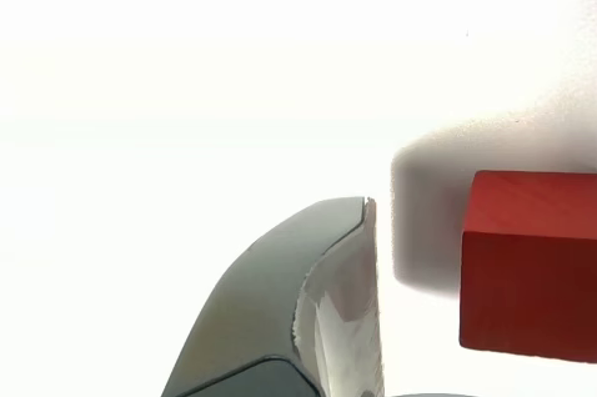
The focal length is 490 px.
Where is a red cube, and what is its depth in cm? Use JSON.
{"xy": [547, 244], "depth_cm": 11.9}
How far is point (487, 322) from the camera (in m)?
0.136
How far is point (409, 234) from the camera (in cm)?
17.5
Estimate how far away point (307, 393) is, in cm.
6.9
